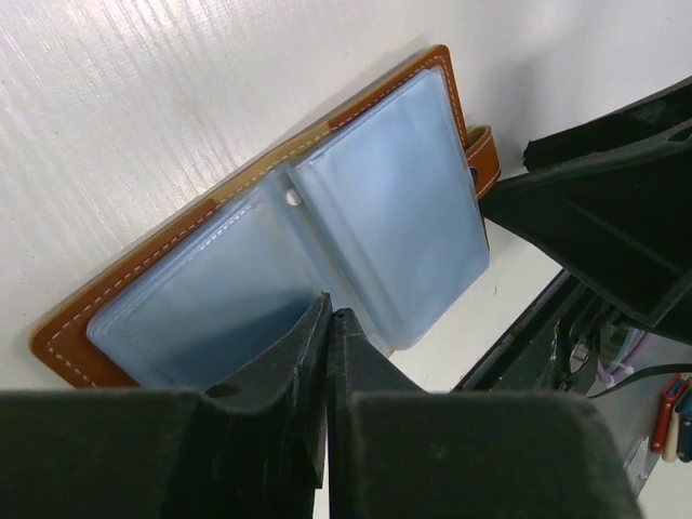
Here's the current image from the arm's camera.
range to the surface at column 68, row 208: 0.10 m
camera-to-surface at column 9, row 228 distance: 0.09 m
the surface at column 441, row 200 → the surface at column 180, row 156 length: 0.09 m
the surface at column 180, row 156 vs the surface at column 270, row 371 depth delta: 0.03 m
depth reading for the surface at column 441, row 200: 0.16 m
